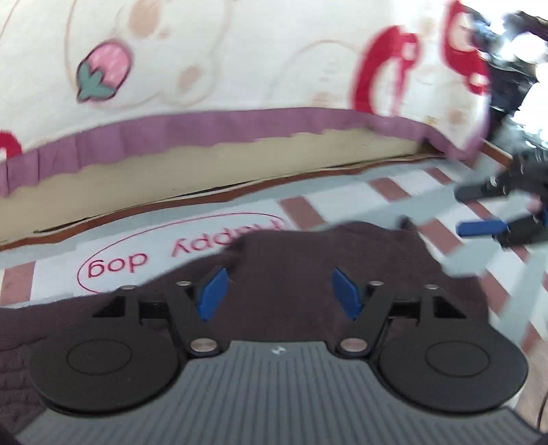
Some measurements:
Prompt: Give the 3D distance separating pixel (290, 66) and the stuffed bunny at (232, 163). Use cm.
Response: No stuffed bunny in view, so I can't say.

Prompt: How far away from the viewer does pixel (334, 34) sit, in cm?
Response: 24.0 cm

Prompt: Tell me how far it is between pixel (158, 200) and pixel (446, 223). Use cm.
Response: 43.2 cm

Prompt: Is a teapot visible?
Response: No

